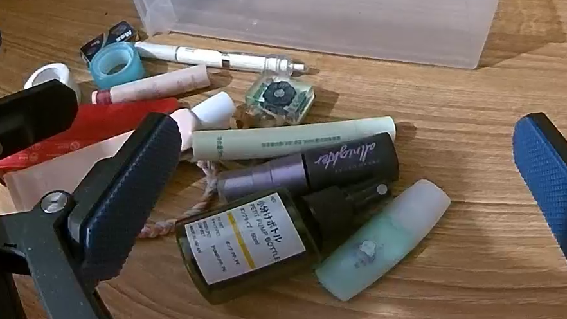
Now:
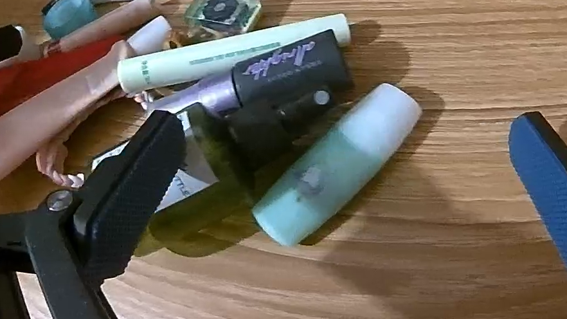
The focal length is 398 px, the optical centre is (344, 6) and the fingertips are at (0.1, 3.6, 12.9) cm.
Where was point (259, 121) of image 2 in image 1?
[334, 205]
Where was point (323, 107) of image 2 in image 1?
[381, 196]
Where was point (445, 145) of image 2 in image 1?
[463, 229]
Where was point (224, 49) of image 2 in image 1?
[291, 136]
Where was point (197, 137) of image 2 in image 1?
[291, 216]
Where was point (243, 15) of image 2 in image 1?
[301, 104]
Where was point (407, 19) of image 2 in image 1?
[437, 125]
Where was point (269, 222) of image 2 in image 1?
[330, 282]
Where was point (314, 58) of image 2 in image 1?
[375, 157]
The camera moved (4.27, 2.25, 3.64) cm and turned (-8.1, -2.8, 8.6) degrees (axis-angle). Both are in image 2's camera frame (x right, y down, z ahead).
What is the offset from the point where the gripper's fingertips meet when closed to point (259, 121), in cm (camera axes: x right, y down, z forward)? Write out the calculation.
Same point in image 1: (334, 205)
Lens distortion: noticeable, but triangulation still works here
Without the rotation = (334, 205) rotated by (8.1, 2.8, -8.6) degrees = (378, 137)
Shift in x = 378 − 259 = 119 px
Pixels from centre = 378 − 344 = 34 px
Depth = (focal length × move right − pixels from centre × move ahead) ÷ shift = (398 × 4.27 − 34 × 3.64) ÷ 119 = (1699.46 − 123.76) ÷ 119 = 1575.7 ÷ 119 = 13.2 cm
Right of the camera ≈ -3.0 cm
Down from the camera ≈ 4.0 cm
Offset = (right, down, depth) − fingertips = (-3.0, 4.0, 13.2) − (0.1, 3.6, 12.9) = (-3.1, 0.4, 0.3) cm
Between the fingers? maybe
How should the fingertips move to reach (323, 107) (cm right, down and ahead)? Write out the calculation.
Same point in image 1: (381, 196)
Lens distortion: noticeable, but triangulation still works here
Without the rotation = (381, 196) rotated by (8.1, 2.8, -8.6) degrees = (421, 124)
Shift in x = 421 − 323 = 98 px
Pixels from centre = 421 − 344 = 77 px
Depth = (focal length × move right − pixels from centre × move ahead) ÷ shift = (398 × 4.27 − 77 × 3.64) ÷ 98 = (1699.46 − 280.28) ÷ 98 = 1419.18 ÷ 98 = 14.5 cm
Right of the camera = (x − centre x) × depth ÷ focal length = (323 − 344) × 14.5 ÷ 398 = -0.8 cm
Down from the camera = (y − centre y) × depth ÷ focal length = (107 − 6) × 14.5 ÷ 398 = 3.7 cm
Offset = (right, down, depth) − fingertips = (-0.8, 3.7, 14.5) − (0.1, 3.6, 12.9) = (-0.9, 0.1, 1.6) cm
Between the fingers? maybe
